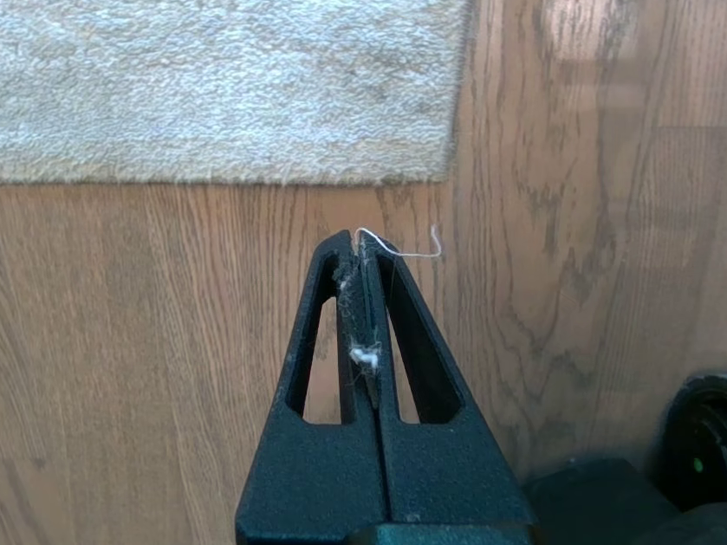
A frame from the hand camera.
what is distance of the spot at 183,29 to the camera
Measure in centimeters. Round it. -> 37
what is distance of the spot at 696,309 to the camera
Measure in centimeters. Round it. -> 50
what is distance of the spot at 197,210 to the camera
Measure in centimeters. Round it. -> 44
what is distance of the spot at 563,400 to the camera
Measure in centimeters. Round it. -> 53
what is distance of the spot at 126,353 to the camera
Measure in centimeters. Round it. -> 49
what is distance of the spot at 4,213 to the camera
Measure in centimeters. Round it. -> 43
